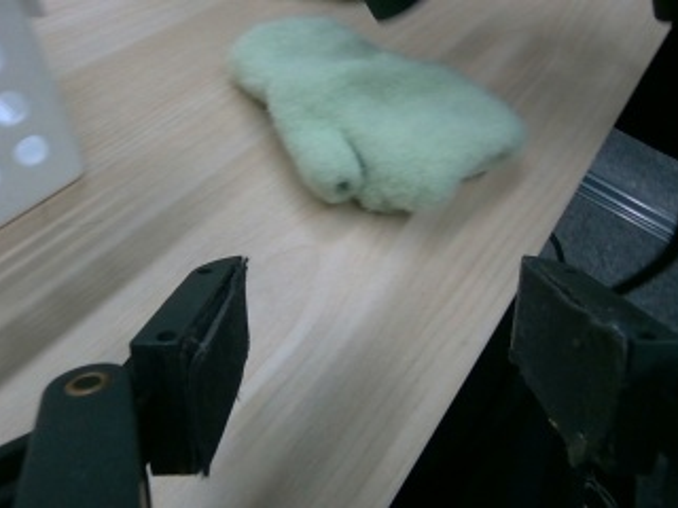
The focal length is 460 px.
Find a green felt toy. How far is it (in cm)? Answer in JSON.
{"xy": [393, 130], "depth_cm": 16.0}
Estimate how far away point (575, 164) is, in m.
0.201
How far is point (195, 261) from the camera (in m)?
0.146
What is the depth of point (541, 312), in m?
0.086
